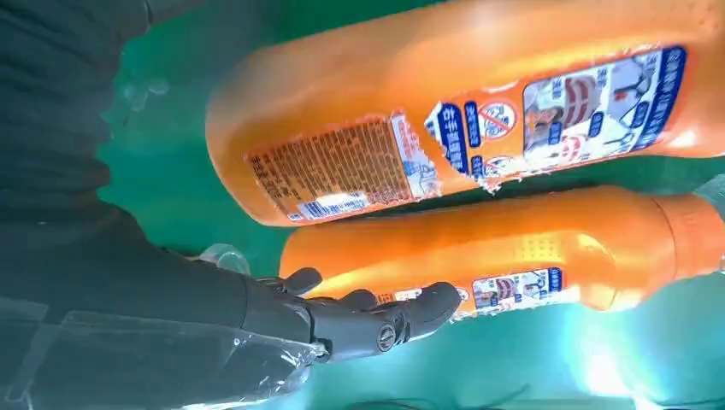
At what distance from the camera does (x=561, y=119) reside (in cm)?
13.6

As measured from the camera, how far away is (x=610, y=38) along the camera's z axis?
0.388 ft

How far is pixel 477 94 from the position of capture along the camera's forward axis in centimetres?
13.1

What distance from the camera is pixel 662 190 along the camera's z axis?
0.780ft

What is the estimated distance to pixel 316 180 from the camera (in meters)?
0.161

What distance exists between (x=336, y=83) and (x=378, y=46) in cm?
2.0

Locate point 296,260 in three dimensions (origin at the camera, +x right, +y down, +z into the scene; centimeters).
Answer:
(-4.4, 3.5, 24.5)

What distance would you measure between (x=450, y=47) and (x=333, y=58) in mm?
43

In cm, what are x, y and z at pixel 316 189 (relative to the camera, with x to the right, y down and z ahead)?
(-2.1, -0.8, 16.4)

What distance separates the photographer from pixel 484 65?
0.126 m

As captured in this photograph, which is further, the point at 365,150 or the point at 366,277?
the point at 366,277

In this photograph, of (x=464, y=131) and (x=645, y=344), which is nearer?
(x=464, y=131)

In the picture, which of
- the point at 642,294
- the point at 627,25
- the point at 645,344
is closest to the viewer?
the point at 627,25

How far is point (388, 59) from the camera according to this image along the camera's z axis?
13.2 centimetres

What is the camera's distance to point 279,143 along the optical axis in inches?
5.87

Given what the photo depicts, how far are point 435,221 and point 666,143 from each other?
0.390ft

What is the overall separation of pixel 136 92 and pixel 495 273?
23.2 centimetres
